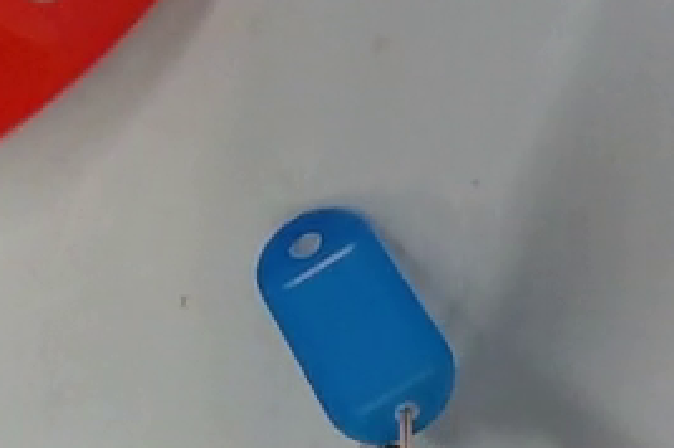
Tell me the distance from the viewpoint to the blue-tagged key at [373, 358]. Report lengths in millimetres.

162 mm.

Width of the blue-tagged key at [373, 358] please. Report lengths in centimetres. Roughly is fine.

2 cm.

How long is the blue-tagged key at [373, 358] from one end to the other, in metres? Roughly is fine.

0.04 m.

